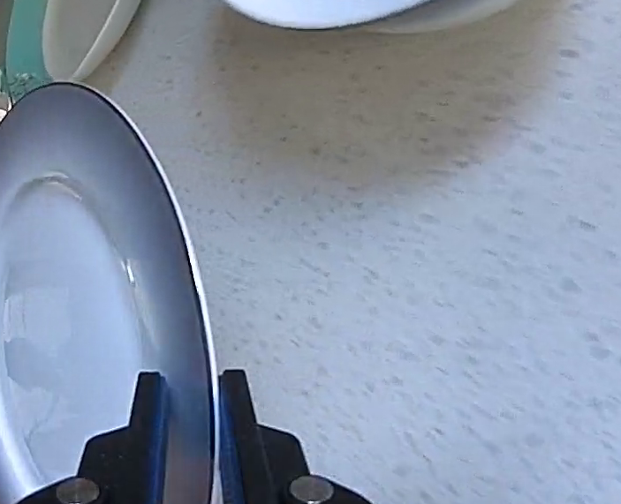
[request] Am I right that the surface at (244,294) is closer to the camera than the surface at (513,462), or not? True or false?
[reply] false
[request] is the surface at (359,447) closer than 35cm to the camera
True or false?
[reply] true
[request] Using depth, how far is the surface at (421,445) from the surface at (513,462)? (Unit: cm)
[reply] 3.2cm
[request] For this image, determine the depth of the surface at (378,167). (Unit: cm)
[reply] 18.3cm
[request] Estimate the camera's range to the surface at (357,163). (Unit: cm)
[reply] 18.8cm
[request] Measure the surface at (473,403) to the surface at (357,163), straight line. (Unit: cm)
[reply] 8.9cm
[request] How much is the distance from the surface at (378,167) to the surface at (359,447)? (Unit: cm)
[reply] 9.4cm
